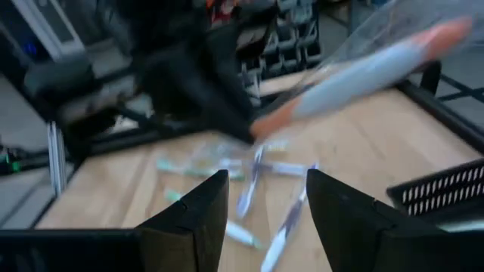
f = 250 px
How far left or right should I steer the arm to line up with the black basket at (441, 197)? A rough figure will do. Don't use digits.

Twenty-one centimetres right.

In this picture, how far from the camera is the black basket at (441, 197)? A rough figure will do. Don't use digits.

Twenty-seven centimetres.

